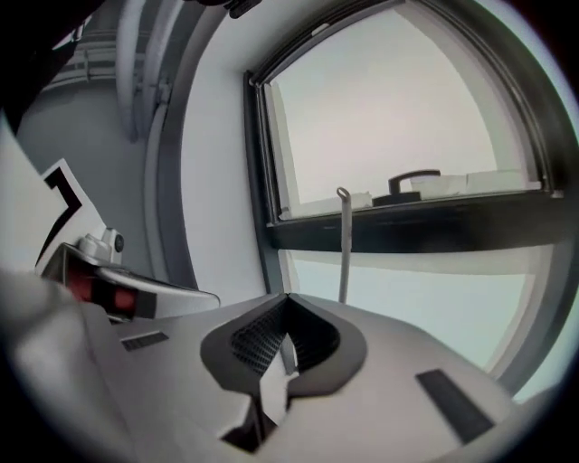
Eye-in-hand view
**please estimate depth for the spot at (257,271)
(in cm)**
52.3

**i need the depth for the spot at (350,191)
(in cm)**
37.2

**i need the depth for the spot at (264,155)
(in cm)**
49.1

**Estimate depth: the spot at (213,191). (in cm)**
41.9

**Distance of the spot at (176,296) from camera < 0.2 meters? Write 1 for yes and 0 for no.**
1

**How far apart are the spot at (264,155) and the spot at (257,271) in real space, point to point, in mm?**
457

